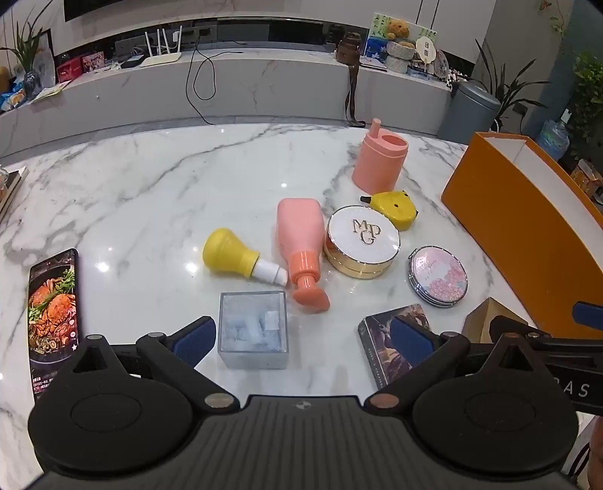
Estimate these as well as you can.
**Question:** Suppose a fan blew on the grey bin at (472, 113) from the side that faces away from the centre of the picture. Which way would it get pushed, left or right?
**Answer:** Left

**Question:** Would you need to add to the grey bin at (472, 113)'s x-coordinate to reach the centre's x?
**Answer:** No

